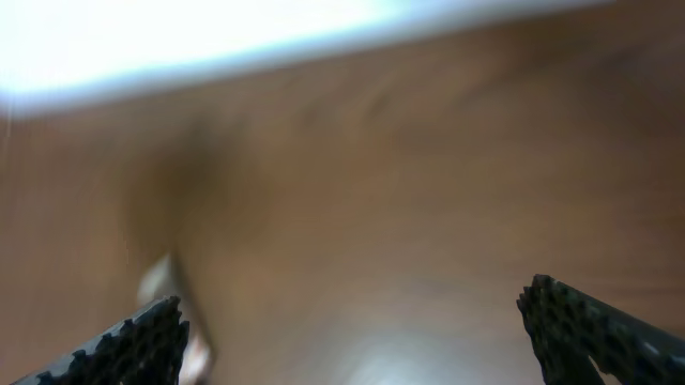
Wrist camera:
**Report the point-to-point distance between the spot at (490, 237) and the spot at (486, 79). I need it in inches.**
about 7.0 inches

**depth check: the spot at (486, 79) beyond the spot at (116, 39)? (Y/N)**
N

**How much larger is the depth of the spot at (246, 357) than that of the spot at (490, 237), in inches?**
about 3.1 inches

